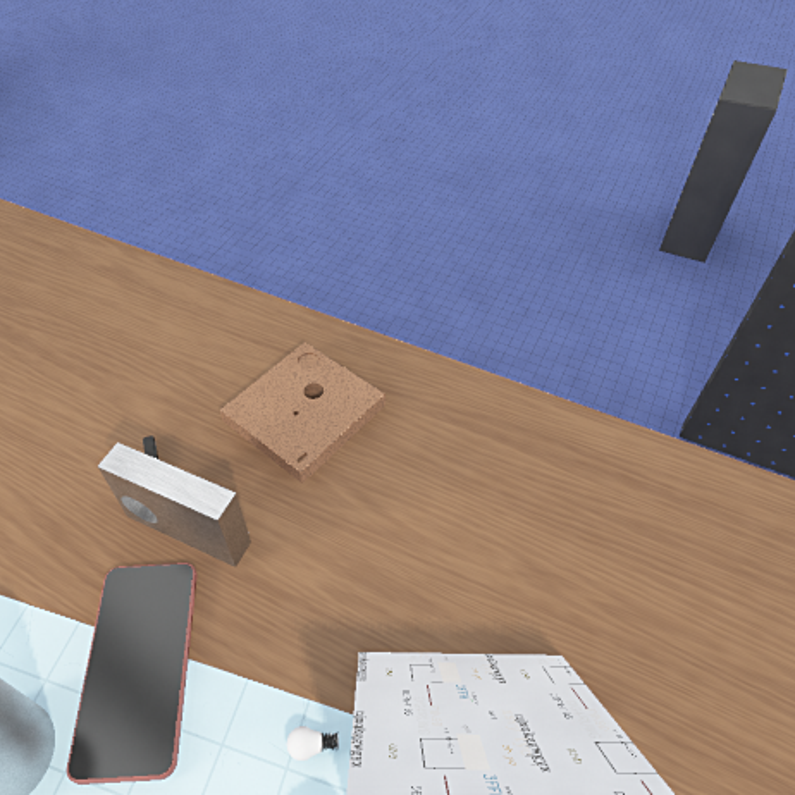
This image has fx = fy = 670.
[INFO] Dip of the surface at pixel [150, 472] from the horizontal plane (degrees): 0
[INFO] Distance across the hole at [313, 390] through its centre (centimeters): 2.0
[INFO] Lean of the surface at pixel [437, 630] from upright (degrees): 90
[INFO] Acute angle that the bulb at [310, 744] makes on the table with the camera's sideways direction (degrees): 6
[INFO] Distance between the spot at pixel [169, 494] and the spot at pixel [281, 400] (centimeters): 16.9
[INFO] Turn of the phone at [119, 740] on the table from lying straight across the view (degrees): 85
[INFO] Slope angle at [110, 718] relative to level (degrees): 0
